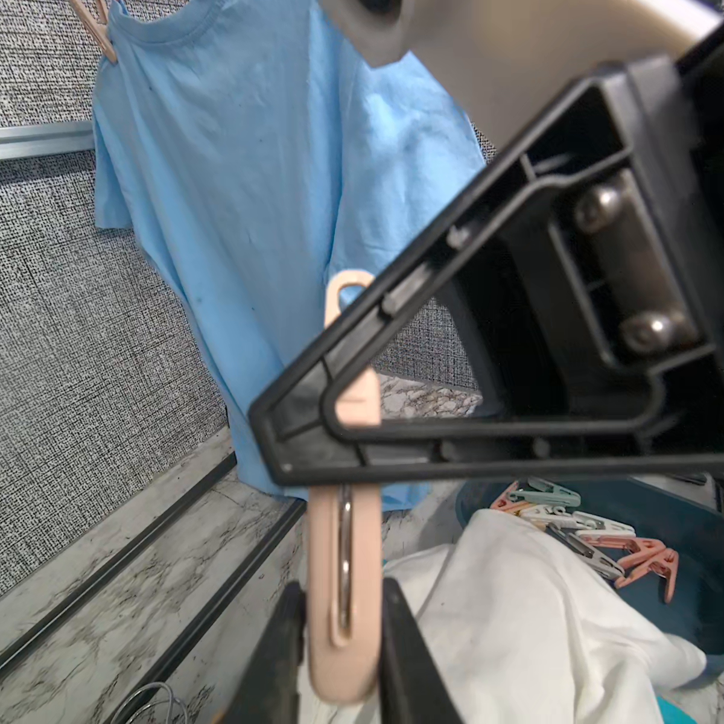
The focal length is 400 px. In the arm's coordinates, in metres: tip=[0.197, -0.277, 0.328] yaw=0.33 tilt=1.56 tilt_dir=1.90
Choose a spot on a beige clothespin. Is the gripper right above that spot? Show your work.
Beige clothespin: pixel (356, 616)
Where the gripper would land: (331, 598)
Error right in the image ≈ 0.007 m
Error up in the image ≈ -0.015 m
Image right, in the arm's axes = (cos(yaw), sin(yaw)) = (cos(0.33), sin(0.33)) = (0.946, 0.324)
Image up, in the arm's axes = (-sin(yaw), cos(yaw)) = (-0.324, 0.946)
Move = error right × image right + error up × image up = 0.007 × (0.946, 0.324) + (-0.015) × (-0.324, 0.946) = (0.011, -0.012) m
New position = tip + move = (0.197, -0.277) + (0.011, -0.012) = (0.208, -0.289) m
Length of the move = √(0.011² + (-0.012)²) = 0.016 m
Lined up (within 0.02 m)? 0.016 < 0.02, so yes
